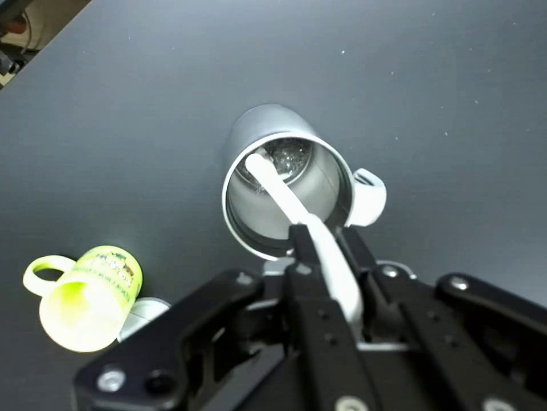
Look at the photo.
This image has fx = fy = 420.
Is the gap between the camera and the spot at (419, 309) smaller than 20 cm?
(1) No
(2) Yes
(2)

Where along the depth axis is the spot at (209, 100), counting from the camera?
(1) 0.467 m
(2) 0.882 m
(1)

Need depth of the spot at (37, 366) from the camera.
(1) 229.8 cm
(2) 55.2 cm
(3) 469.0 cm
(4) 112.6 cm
(2)

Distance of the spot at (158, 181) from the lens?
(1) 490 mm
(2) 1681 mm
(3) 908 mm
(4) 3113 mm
(1)

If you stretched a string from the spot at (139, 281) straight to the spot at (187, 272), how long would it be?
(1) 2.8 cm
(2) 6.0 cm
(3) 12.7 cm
(2)

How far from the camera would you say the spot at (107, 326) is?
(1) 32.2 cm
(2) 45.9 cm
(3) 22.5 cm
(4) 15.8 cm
(2)

